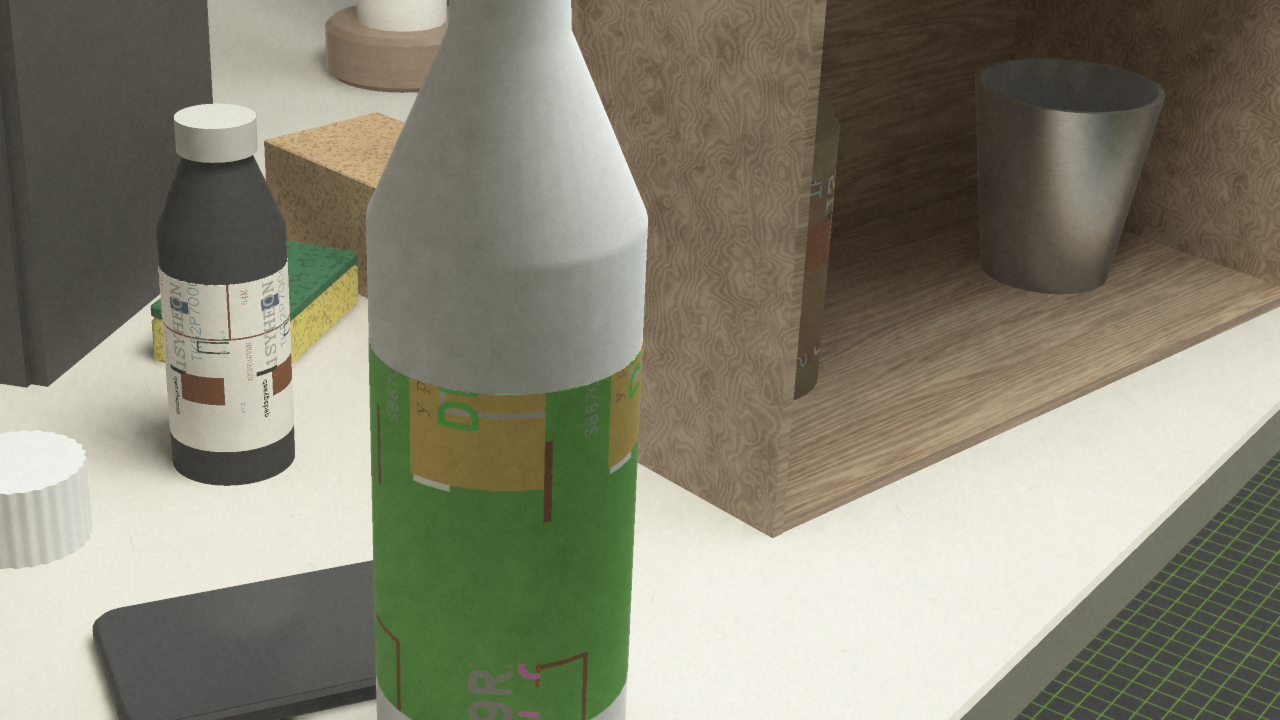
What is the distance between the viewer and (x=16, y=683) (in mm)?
633

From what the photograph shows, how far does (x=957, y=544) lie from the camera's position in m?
0.74

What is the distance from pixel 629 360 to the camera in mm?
523

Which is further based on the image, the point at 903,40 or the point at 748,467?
the point at 903,40

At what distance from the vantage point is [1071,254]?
0.94 metres

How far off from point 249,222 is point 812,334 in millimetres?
248

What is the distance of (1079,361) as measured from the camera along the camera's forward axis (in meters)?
0.88

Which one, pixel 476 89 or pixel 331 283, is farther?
pixel 331 283

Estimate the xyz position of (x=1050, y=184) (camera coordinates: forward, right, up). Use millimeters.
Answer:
(921, 196, 84)

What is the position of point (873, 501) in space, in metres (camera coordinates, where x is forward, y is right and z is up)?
(0.767, 0.093, -0.056)

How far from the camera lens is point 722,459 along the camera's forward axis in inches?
29.43

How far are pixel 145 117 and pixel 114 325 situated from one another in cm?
9.6

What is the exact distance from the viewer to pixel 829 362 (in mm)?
870

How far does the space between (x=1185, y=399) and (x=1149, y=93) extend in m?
0.17

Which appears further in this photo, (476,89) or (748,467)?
(748,467)

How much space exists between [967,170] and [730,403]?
15.17 inches

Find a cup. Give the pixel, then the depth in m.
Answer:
(1058, 168), 0.916 m

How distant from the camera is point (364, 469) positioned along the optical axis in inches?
30.46
